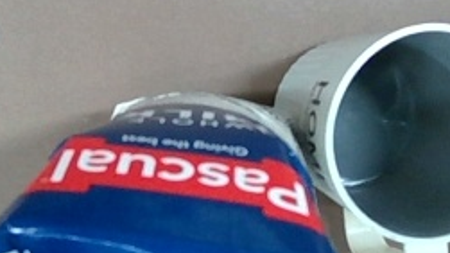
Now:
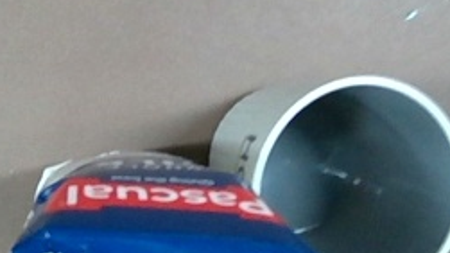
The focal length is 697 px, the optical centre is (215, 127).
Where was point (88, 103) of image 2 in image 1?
[159, 55]
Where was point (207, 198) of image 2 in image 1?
moved
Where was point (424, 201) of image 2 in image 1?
out of view
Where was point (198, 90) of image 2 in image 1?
[263, 44]
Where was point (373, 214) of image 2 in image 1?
[434, 163]
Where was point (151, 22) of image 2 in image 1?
out of view
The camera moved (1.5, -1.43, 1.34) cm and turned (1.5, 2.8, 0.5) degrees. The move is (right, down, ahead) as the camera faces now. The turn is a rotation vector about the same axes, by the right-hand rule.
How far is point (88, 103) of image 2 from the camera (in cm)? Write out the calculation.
Match in image 1: (159, 55)
Lens distortion: small
Corrected for the turn = (159, 55) rotated by (-1.5, -2.8, -0.5) degrees = (124, 74)
Shift in x = 124 - 88 = 36 px
Pixels from centre = 124 - 215 = -91 px
Depth = (focal length · move right - pixels from centre · move ahead) / shift = (697 · 1.5 - (-91) · 1.34) / 36 = (1045.5 - (-121.94)) / 36 = 1167.44 / 36 = 32.4 cm
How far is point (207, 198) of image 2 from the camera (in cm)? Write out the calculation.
Match in image 1: it moved, so can't triangulate
Estimated depth ≈ 14.8 cm
